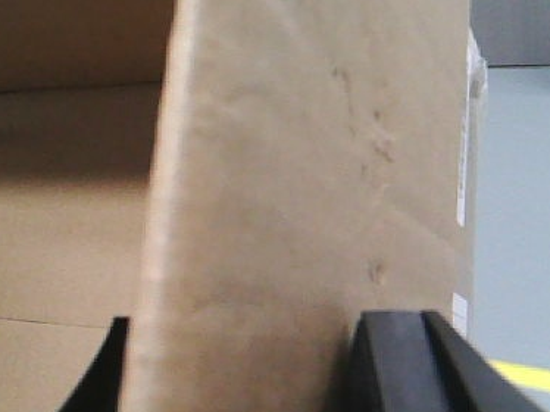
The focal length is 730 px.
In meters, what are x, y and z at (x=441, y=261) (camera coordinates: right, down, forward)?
(0.046, 0.015, 0.202)

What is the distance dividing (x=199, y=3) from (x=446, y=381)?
57 millimetres

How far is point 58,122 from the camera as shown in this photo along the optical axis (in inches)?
15.25

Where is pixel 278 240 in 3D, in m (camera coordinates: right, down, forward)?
(0.000, 0.005, 0.099)

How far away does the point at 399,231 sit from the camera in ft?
0.502

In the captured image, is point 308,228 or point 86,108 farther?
point 86,108

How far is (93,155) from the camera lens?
0.374 meters

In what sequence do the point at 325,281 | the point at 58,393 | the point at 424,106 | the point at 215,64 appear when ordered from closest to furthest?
1. the point at 215,64
2. the point at 325,281
3. the point at 424,106
4. the point at 58,393

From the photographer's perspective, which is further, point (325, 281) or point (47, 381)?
point (47, 381)

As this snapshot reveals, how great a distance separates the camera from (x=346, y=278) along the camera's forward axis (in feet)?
0.398

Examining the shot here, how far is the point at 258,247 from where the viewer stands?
94 mm

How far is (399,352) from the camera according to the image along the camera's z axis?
0.102 metres

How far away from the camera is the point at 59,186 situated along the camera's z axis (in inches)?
14.88

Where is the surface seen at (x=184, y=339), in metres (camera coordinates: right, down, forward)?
(-0.010, 0.015, 0.081)

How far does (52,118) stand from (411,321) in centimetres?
32.2

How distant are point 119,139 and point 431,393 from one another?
29.8 cm

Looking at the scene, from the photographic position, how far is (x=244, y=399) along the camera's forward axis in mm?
89

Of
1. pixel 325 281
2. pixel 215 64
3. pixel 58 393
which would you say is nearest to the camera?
pixel 215 64

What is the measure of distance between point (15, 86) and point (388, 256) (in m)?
0.294

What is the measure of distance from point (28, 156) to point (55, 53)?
3.10 inches

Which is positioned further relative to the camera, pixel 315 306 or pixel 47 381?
pixel 47 381

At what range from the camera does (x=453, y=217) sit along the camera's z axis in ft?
0.729
